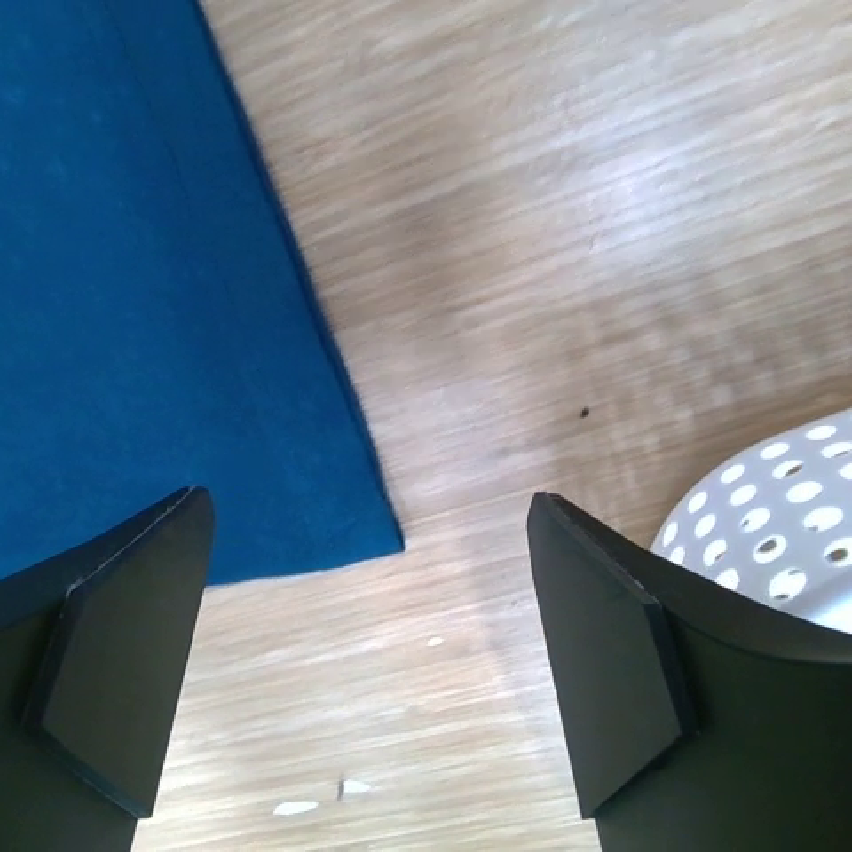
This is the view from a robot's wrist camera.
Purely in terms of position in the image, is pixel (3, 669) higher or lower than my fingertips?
lower
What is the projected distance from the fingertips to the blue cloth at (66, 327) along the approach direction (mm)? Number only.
60
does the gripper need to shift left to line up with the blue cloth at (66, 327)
yes
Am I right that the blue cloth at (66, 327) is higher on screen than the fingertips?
yes
